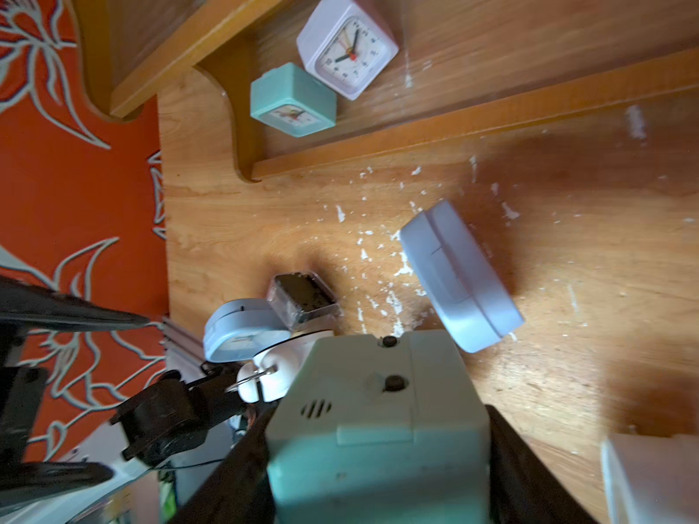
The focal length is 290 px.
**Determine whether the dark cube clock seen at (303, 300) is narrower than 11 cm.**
yep

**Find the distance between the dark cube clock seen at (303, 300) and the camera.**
Roughly 31.3 cm from the viewpoint.

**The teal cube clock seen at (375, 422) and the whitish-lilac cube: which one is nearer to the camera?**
The teal cube clock is nearer the lens.

